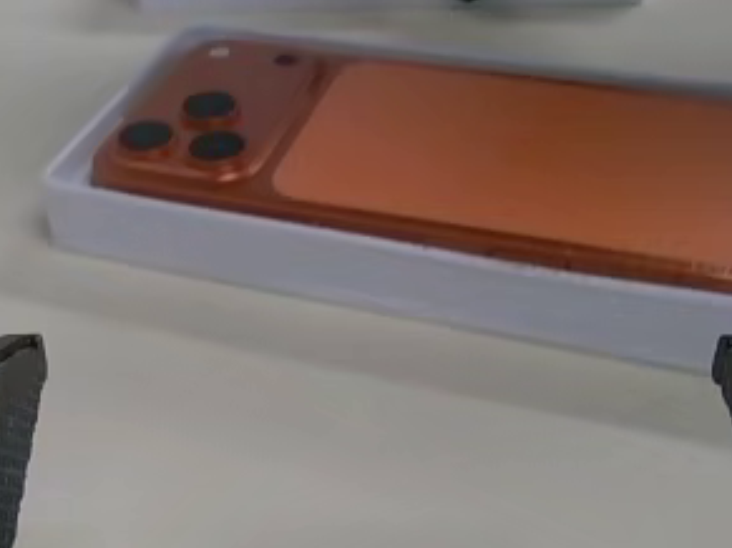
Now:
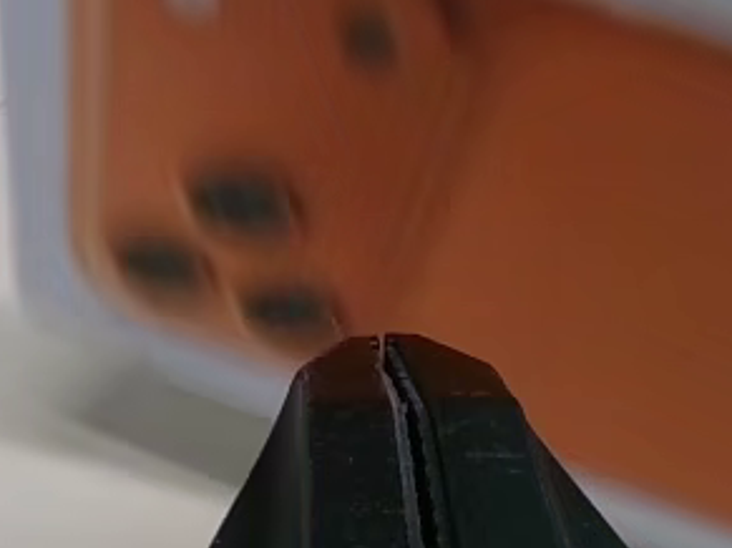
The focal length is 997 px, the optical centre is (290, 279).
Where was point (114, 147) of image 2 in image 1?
moved
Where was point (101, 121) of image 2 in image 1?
moved
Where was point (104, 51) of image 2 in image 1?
moved
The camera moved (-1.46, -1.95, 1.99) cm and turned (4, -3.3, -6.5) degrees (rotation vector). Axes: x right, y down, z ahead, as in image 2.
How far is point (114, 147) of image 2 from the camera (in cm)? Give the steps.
In image 1: it moved, so can't triangulate
Estimated depth ~ 15.1 cm
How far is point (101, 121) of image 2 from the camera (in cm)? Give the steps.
In image 1: it moved, so can't triangulate
Estimated depth ~ 14.9 cm
